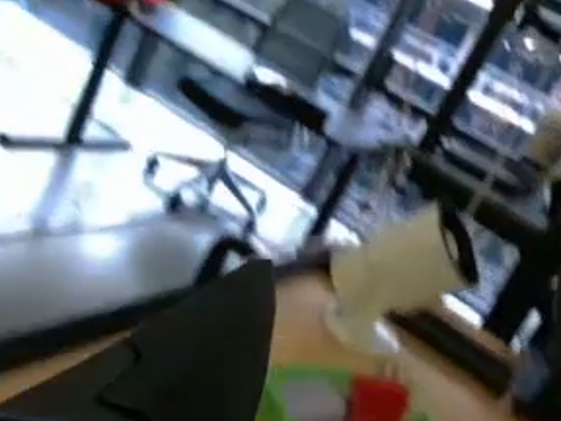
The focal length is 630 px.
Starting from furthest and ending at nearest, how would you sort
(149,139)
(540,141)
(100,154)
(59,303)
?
1. (149,139)
2. (100,154)
3. (59,303)
4. (540,141)

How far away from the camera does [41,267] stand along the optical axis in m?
2.211

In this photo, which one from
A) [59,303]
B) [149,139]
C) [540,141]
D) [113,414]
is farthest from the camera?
[149,139]

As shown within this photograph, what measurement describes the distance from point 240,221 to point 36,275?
1277 millimetres

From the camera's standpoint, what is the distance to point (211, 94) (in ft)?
9.830

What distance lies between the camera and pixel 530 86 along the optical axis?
321.1cm

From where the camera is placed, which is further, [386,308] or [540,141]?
[540,141]

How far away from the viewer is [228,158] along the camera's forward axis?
3.545 metres

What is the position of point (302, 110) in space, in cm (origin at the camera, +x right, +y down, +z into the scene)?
(8.3, -34.9, 218.4)

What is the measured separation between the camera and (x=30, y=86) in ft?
12.097

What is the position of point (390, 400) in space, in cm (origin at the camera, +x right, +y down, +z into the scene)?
(9.1, 15.5, 51.6)

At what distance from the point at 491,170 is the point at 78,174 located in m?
2.135

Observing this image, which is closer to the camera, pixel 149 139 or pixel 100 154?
pixel 100 154

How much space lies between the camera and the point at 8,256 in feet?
7.173

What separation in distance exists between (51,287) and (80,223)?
19.01 inches

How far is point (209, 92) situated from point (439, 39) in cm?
143.8

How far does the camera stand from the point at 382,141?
7.686ft

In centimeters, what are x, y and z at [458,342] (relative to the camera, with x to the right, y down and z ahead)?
(24.5, 18.0, 84.8)

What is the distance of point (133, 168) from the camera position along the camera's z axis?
3.302 m

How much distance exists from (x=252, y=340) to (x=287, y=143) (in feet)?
11.514

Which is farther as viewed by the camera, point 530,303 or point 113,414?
point 530,303

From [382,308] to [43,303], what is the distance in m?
1.589

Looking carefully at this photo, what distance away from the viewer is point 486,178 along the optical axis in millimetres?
1281
